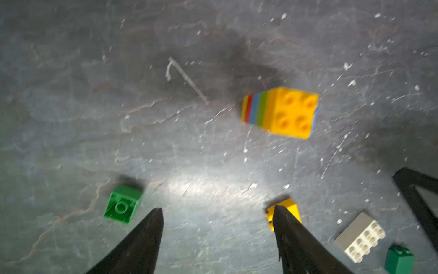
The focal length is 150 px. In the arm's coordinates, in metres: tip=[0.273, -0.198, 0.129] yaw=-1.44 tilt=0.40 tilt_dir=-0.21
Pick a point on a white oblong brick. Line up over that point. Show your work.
White oblong brick: pixel (359, 237)
Spot straight below the gripper: (207, 161)
Error right in the image ≈ 0.228 m
Error up in the image ≈ -0.113 m
Image right, in the arm's axes = (cos(yaw), sin(yaw)) = (cos(-1.44), sin(-1.44)) = (0.130, -0.991)
Image up, in the arm's axes = (-sin(yaw), cos(yaw)) = (0.991, 0.130)
Move = error right * image right + error up * image up = 0.228 * (0.130, -0.991) + (-0.113) * (0.991, 0.130) = (-0.082, -0.241) m
New position = tip + move = (0.273, -0.198) + (-0.082, -0.241) = (0.191, -0.439) m
Length of the move = sqrt((-0.082)^2 + (-0.241)^2) = 0.255 m
Lined up already (within 0.02 m)? 0.255 >= 0.02, so no
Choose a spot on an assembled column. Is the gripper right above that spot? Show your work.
Assembled column: pixel (279, 111)
Spot straight below the gripper: (207, 161)
Error right in the image ≈ 0.049 m
Error up in the image ≈ 0.062 m
Image right, in the arm's axes = (cos(yaw), sin(yaw)) = (cos(-1.44), sin(-1.44)) = (0.130, -0.991)
Image up, in the arm's axes = (-sin(yaw), cos(yaw)) = (0.991, 0.130)
Move = error right * image right + error up * image up = 0.049 * (0.130, -0.991) + 0.062 * (0.991, 0.130) = (0.068, -0.040) m
New position = tip + move = (0.273, -0.198) + (0.068, -0.040) = (0.341, -0.238) m
Length of the move = sqrt(0.068^2 + (-0.040)^2) = 0.079 m
Lined up (within 0.02 m)? 0.079 >= 0.02, so no
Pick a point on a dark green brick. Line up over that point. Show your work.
Dark green brick: pixel (399, 259)
Spot straight below the gripper: (207, 161)
Error right in the image ≈ 0.312 m
Error up in the image ≈ -0.163 m
Image right, in the arm's axes = (cos(yaw), sin(yaw)) = (cos(-1.44), sin(-1.44)) = (0.130, -0.991)
Image up, in the arm's axes = (-sin(yaw), cos(yaw)) = (0.991, 0.130)
Move = error right * image right + error up * image up = 0.312 * (0.130, -0.991) + (-0.163) * (0.991, 0.130) = (-0.121, -0.330) m
New position = tip + move = (0.273, -0.198) + (-0.121, -0.330) = (0.152, -0.528) m
Length of the move = sqrt((-0.121)^2 + (-0.330)^2) = 0.351 m
Lined up already (within 0.02 m)? 0.351 >= 0.02, so no
